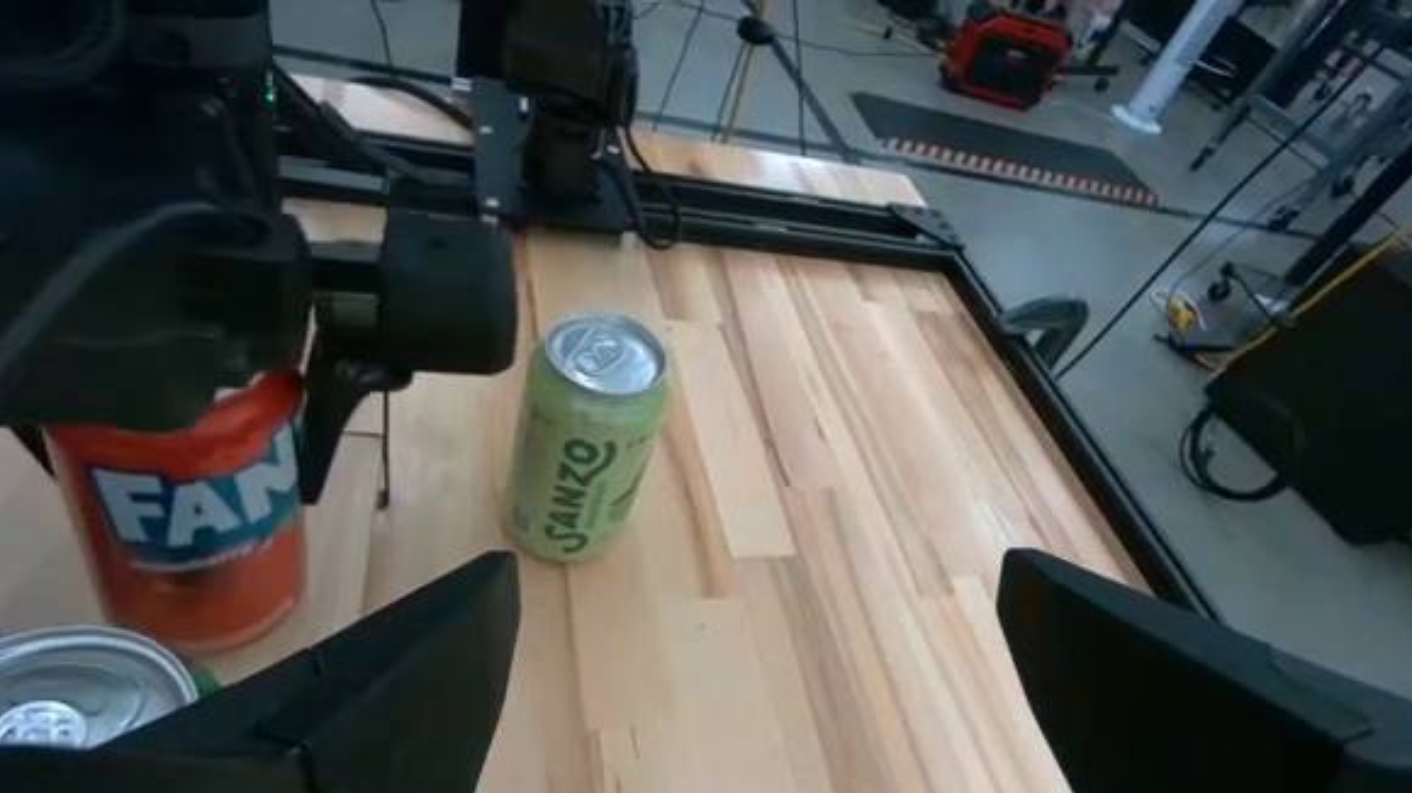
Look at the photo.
Q: How wide is the green can at pixel x=585, y=439, for grasping purposes, in inches?
A: 2.4 inches
Q: how far the green can at pixel x=585, y=439 from the orange can at pixel x=178, y=524
I need it in inches.
A: 6.1 inches
Q: Work out how far the green can at pixel x=585, y=439 is from the camera's viewpoint. I need it in inches.
A: 13.3 inches
